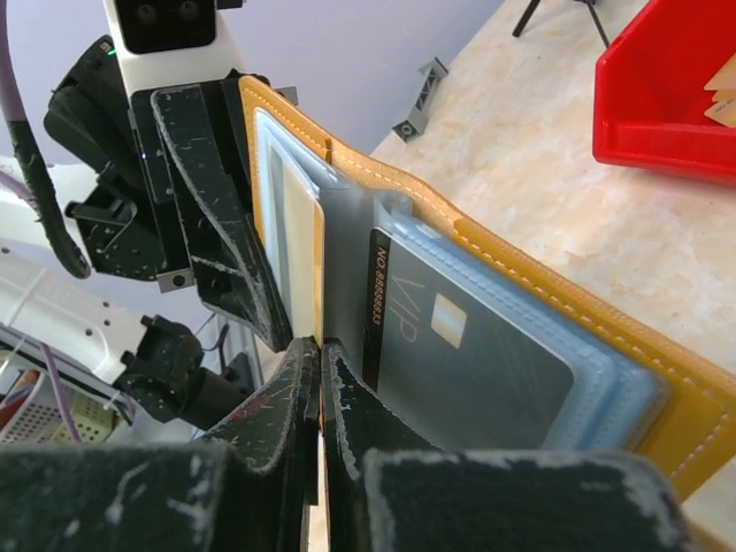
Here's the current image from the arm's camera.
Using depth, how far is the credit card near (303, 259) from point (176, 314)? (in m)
About 0.743 m
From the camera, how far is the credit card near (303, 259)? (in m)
About 0.149 m
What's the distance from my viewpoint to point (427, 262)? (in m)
About 0.108 m
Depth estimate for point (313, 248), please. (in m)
About 0.138 m
